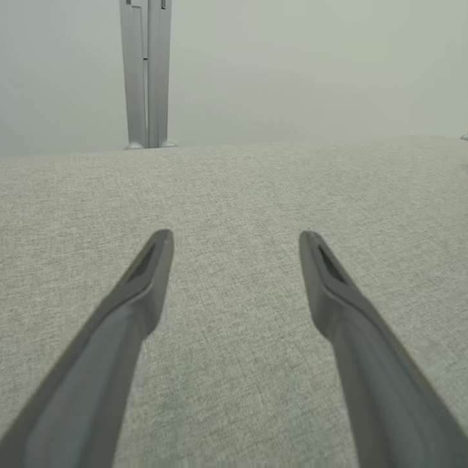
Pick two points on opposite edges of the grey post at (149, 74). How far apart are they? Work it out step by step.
Physical size: about 7.5 cm
Opposite edges: (124, 74), (168, 74)
Size in pixels = 168 - 124 = 44 px
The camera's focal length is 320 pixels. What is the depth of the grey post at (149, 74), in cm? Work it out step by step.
Distance = focal length * physical size / size in pixels = 320 * 7.5 / 44 = 54.5 cm
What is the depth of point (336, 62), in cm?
66.8
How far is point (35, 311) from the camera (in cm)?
15.1
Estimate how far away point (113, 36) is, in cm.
49.4
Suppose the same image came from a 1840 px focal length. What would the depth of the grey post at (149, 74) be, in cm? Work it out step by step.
Distance = focal length * physical size / size in pixels = 1840 * 7.5 / 44 = 313.6 cm
